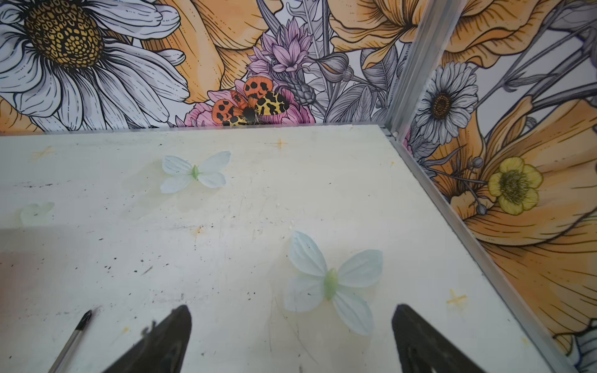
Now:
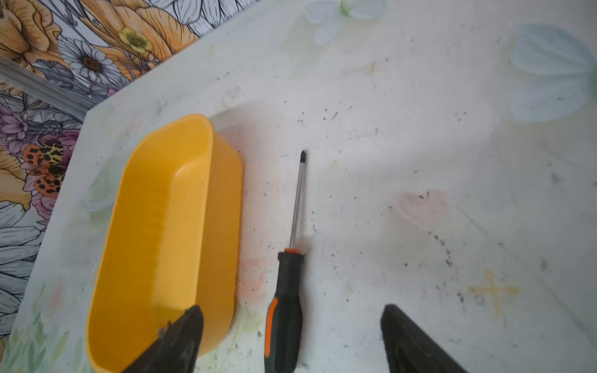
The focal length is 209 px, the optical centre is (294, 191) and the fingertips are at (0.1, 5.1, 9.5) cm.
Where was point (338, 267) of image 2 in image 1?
out of view
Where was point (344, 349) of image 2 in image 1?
out of view
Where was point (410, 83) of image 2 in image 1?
[223, 253]
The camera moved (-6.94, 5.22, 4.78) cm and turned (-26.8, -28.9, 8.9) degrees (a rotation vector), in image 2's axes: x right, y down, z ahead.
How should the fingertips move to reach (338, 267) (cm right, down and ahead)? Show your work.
Same point in image 1: out of view, so can't triangulate
Estimated depth ≈ 18.9 cm
Right of the camera ≈ 4.0 cm
Down from the camera ≈ 6.4 cm
From the fingertips = (right, down, depth) - fingertips = (4.0, 6.4, 18.9) - (0.1, 5.1, 9.5) = (3.9, 1.3, 9.4) cm
Is that point where the fingertips would close? no
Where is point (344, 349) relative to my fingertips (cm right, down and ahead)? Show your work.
Same point in image 1: out of view, so can't triangulate
Estimated depth ≈ 17.2 cm
Right of the camera ≈ 4.2 cm
Down from the camera ≈ 12.2 cm
From the fingertips = (right, down, depth) - fingertips = (4.2, 12.2, 17.2) - (0.1, 5.1, 9.5) = (4.1, 7.1, 7.7) cm
Is that point where the fingertips would close? no
